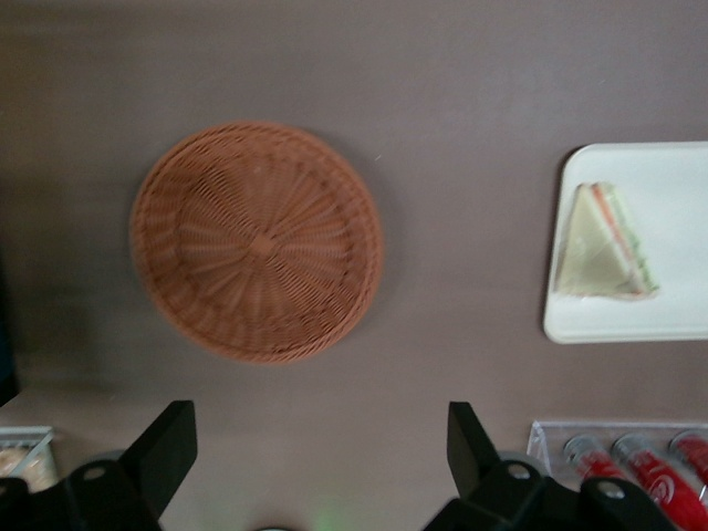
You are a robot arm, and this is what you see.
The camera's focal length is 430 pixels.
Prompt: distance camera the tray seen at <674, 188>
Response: Approximately 534 mm.

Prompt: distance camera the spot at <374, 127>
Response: Approximately 508 mm.

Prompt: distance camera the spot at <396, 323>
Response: Approximately 592 mm.

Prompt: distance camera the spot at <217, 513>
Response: Approximately 700 mm.

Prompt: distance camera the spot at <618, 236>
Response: Approximately 551 mm.

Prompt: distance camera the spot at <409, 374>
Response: Approximately 618 mm.

